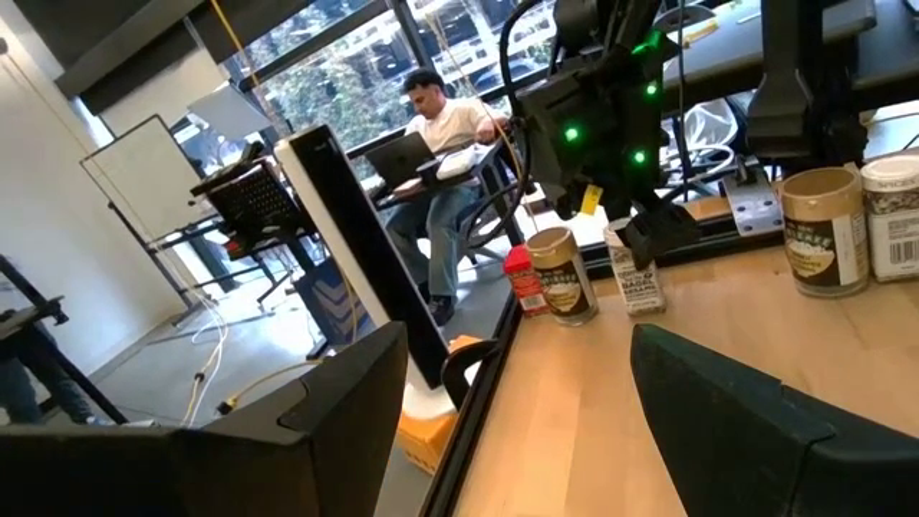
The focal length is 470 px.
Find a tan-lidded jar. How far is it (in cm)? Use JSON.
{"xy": [822, 193], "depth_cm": 42.6}
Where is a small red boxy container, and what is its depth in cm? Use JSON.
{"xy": [519, 266], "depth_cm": 59.2}
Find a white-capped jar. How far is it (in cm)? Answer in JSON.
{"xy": [892, 173], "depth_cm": 38.2}
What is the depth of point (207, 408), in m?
2.787
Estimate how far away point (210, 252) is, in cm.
410.0
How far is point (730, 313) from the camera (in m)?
0.470
